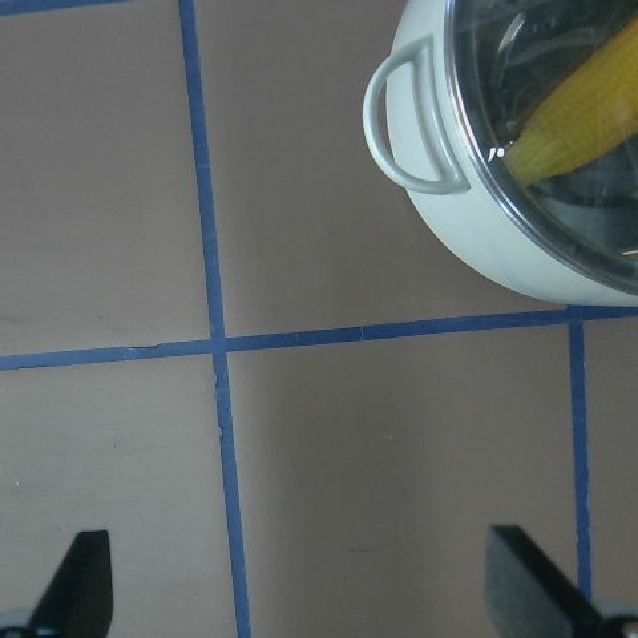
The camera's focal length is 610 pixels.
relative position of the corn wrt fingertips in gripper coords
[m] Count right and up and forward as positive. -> (0.180, 0.158, 0.177)
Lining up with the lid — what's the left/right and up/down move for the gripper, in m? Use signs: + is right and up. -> (0.193, 0.099)
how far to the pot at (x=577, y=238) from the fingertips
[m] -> 0.207
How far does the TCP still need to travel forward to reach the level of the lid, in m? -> 0.208
